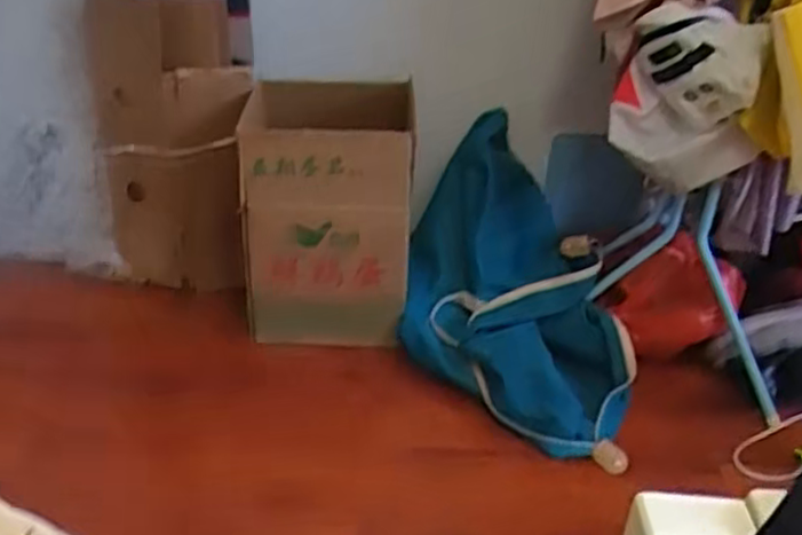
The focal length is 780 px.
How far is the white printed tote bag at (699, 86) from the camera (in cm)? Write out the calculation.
Edges: (683, 3), (683, 193)
Physical size ≈ 32.1 cm
Size in pixels = 193 − 3 = 190 px
Depth = focal length × physical size ÷ size in pixels = 780 × 32.1 ÷ 190 = 131.8 cm
